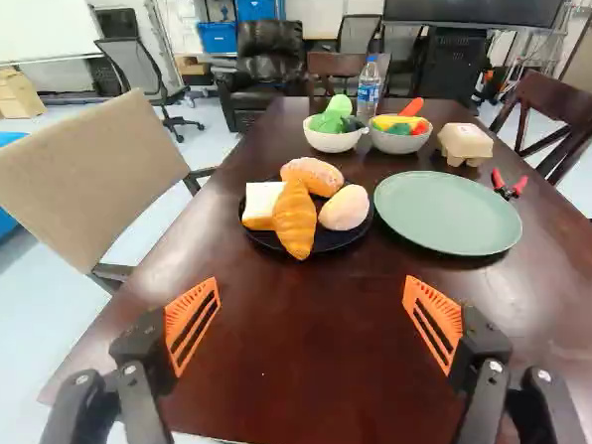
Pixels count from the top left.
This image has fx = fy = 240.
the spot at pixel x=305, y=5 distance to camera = 3.0 m
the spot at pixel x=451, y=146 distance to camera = 0.6 m
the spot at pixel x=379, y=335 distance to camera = 0.3 m
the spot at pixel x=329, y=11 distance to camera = 3.0 m
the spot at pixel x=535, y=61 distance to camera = 3.1 m
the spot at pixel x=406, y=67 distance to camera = 3.1 m
